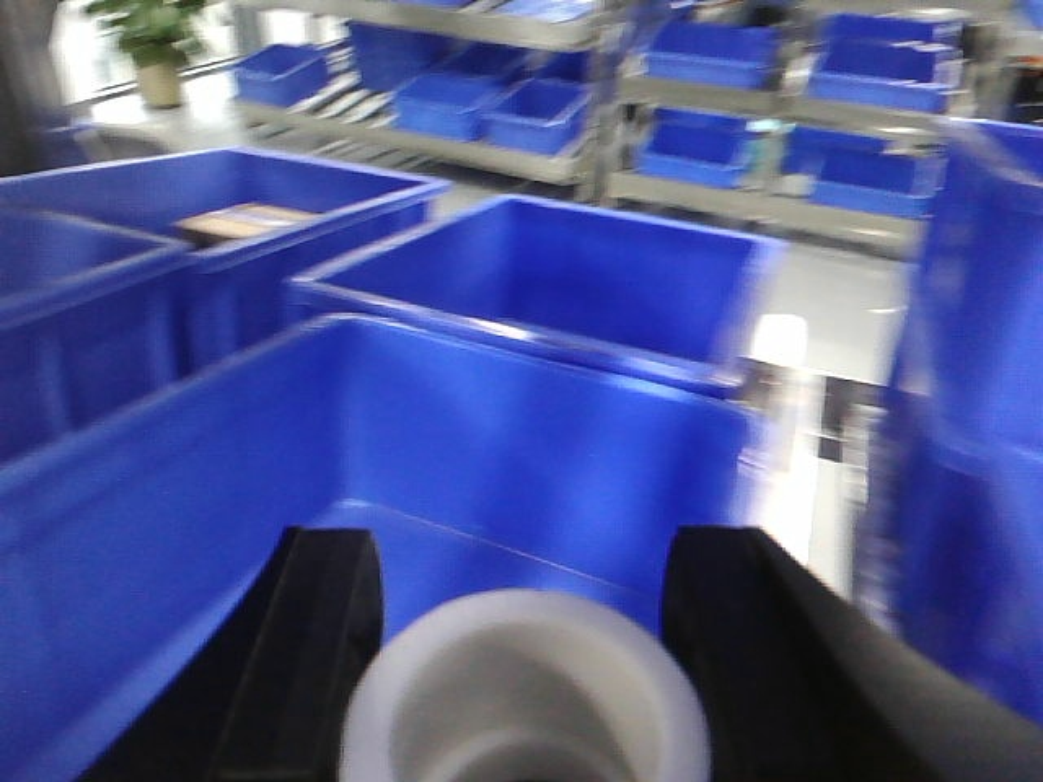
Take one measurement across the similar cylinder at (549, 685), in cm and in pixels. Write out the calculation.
Physical span ≈ 3.9 cm
Opposite edges: (359, 685), (690, 685)
Apparent span = 690 - 359 = 331 px
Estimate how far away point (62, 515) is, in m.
0.390
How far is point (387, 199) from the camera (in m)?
0.951
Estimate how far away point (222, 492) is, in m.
0.497
